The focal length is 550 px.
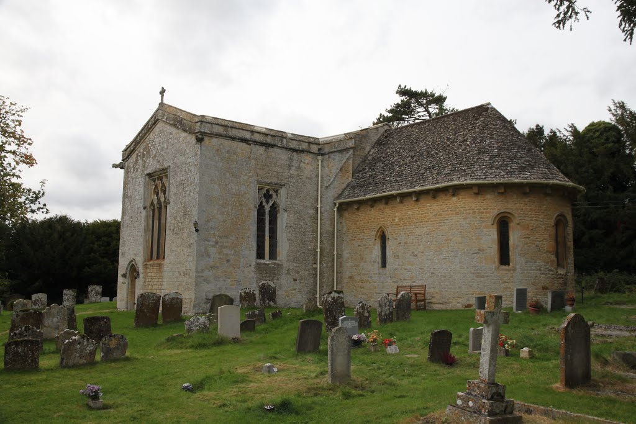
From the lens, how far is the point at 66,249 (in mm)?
37219

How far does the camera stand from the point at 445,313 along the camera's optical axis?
1914cm

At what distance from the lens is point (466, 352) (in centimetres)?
1284

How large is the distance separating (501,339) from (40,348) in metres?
10.5

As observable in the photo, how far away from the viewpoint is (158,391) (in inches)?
401

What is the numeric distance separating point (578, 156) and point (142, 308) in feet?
101

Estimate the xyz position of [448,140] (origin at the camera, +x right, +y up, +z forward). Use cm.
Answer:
(562, 308, 2383)

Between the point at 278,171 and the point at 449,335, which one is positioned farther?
the point at 278,171

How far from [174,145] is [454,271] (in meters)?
12.5

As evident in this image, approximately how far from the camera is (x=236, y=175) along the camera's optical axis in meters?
22.4

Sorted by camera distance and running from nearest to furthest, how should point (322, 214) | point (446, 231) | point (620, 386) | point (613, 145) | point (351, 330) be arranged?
point (620, 386) < point (351, 330) < point (446, 231) < point (322, 214) < point (613, 145)

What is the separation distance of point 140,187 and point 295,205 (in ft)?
24.0

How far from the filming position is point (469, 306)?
20.3 meters

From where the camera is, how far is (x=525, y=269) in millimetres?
20078

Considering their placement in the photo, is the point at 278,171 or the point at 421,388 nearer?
the point at 421,388

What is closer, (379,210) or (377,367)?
(377,367)

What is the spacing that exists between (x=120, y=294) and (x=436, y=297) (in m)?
14.1

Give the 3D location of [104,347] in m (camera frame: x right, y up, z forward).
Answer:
(-4.85, -3.09, 12.53)

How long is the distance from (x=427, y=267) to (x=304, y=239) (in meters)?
5.55

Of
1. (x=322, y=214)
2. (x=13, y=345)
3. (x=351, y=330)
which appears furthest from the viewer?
(x=322, y=214)

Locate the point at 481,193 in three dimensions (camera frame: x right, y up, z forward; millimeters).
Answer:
(6071, 671, 20547)

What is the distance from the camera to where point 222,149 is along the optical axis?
22078mm

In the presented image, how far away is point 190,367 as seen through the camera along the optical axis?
12.1 meters
